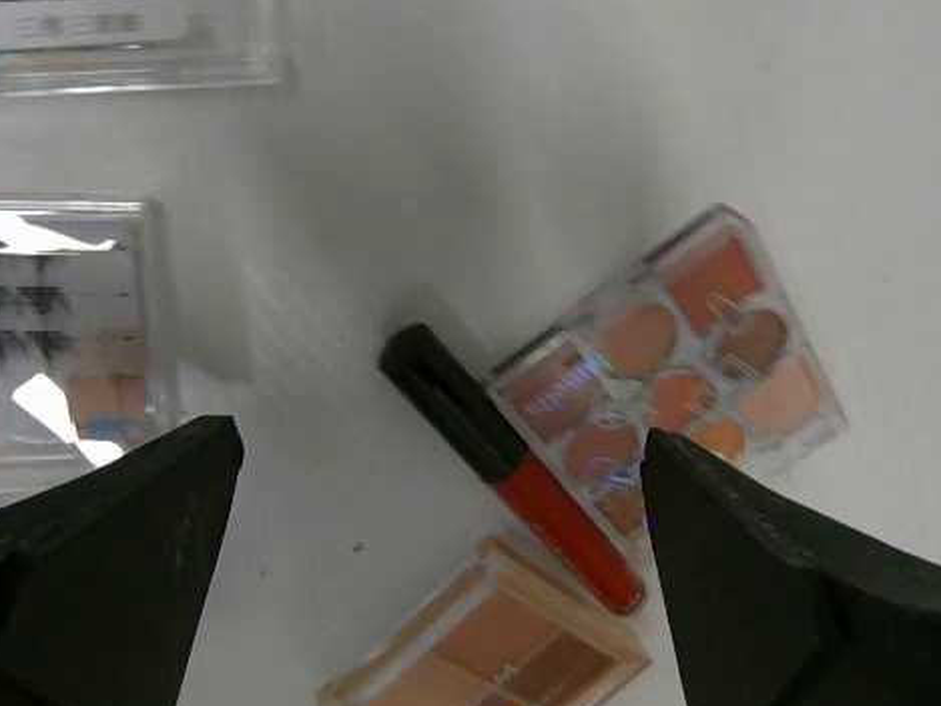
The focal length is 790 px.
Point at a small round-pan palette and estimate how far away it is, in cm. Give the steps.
Location: (691, 345)
Opposite edges: (558, 475), (791, 308)
Size in the image = sqrt((791 - 558)^2 + (475 - 308)^2) = 287 px
Real size ≈ 6.8 cm
Distance from the camera = focal length * real size / size in the image = 790 * 6.8 / 287 = 18.7 cm
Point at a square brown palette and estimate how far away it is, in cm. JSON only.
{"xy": [502, 662], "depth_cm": 21.5}
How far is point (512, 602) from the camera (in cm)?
20.6
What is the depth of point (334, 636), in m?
0.20
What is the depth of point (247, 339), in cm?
15.6
